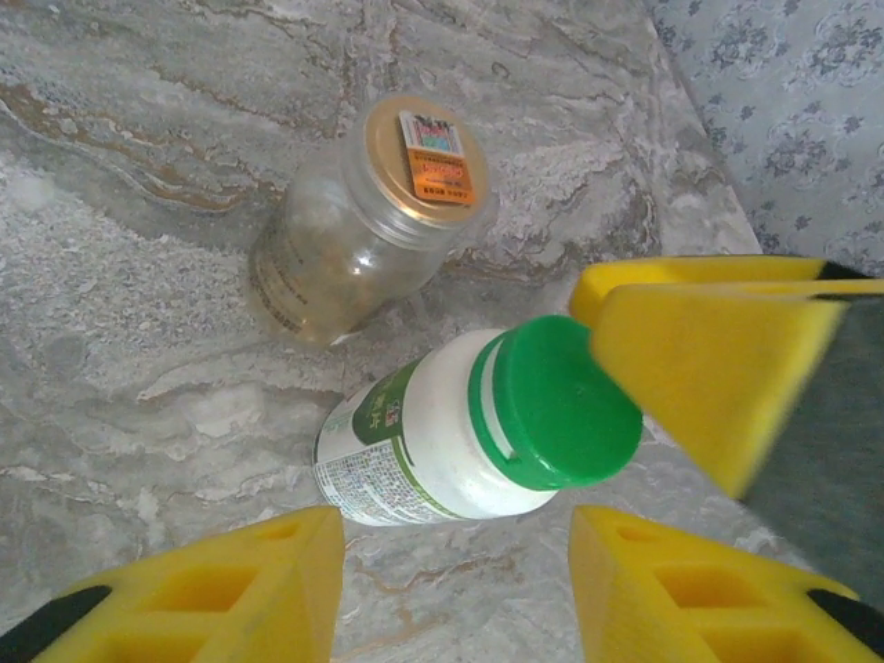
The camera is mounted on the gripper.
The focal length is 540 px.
[request] If the green cap at column 560, row 401 shifted slightly right in the frame, would the horizontal distance between the green cap at column 560, row 401 and the gold lid shrink?
Options: no | yes
[reply] no
[request] If the green cap at column 560, row 401 were moved slightly leftward in the frame, would it get farther from the gold lid in the image?
Options: yes | no
[reply] no
[request] Scrolling through this picture from its upper end, which of the white pill bottle at column 415, row 449 or the gold lid do you come across first?
Options: the white pill bottle | the gold lid
[reply] the gold lid
[request] In a NumPy image array indexed as img[row, col] with row 0 at the top, is the row index of the gold lid larger than that of the white pill bottle at column 415, row 449?
Options: yes | no
[reply] no
